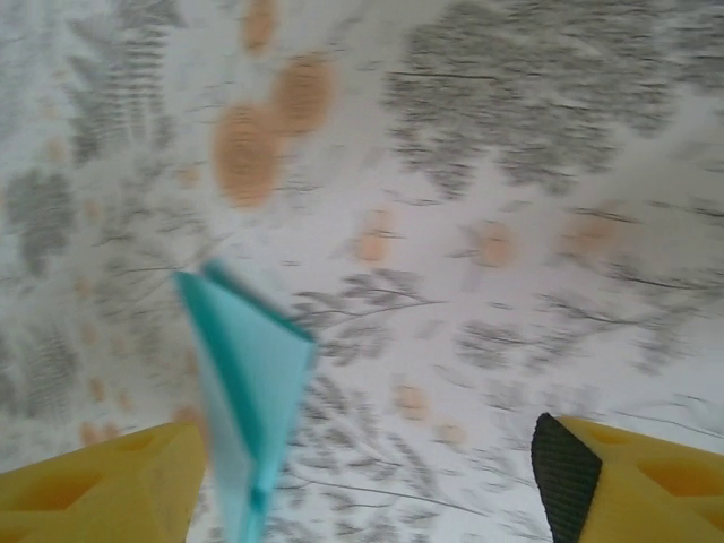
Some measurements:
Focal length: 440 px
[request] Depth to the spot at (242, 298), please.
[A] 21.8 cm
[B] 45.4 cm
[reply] A
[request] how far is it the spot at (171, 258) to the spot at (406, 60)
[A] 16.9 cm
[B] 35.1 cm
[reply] A
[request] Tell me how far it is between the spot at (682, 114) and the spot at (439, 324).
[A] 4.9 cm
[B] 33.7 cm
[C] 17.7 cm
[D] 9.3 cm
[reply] D
